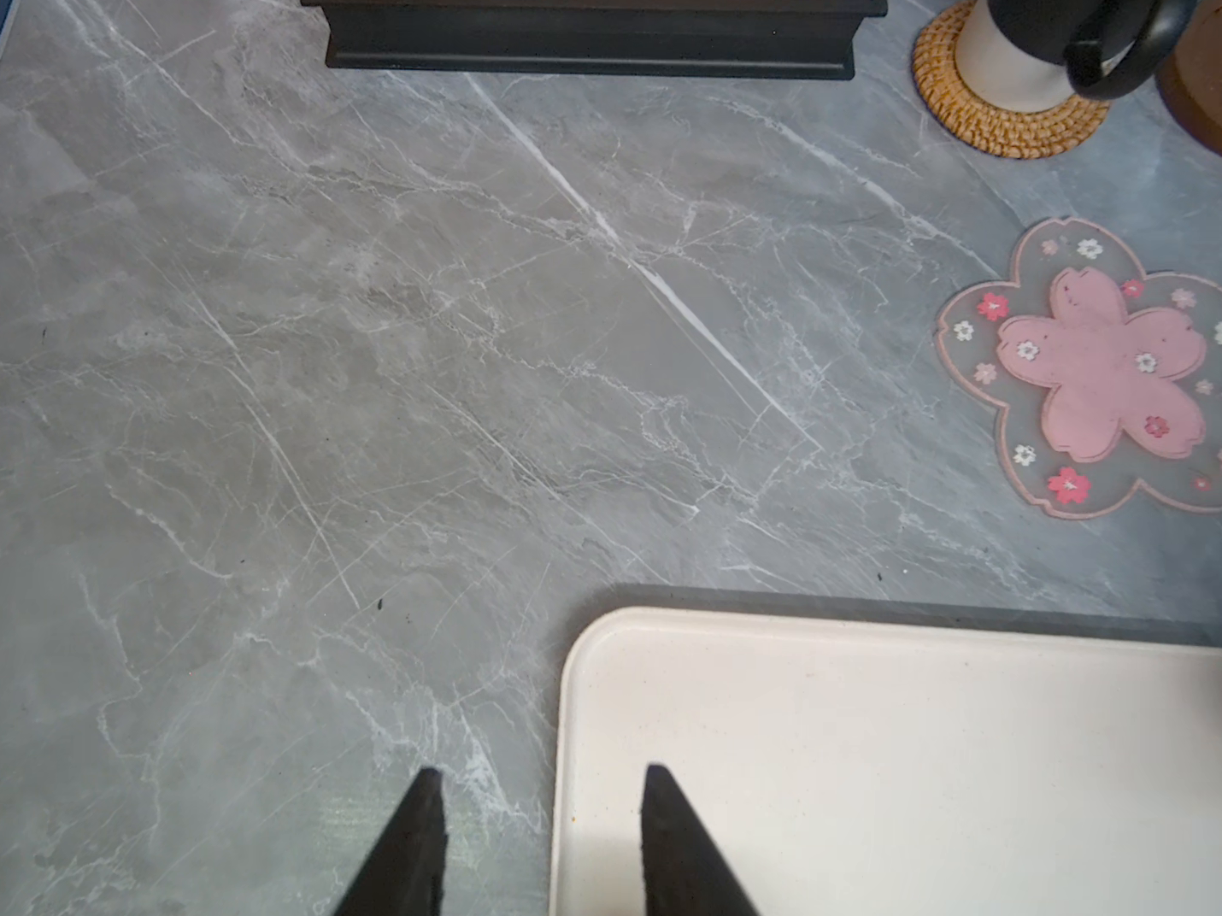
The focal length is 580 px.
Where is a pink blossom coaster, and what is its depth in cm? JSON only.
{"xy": [1107, 352], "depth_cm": 29.1}
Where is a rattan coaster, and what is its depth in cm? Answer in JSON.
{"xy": [1021, 135], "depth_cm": 31.8}
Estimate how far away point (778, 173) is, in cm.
32.5
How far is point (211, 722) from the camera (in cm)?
26.8
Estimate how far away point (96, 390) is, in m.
0.310
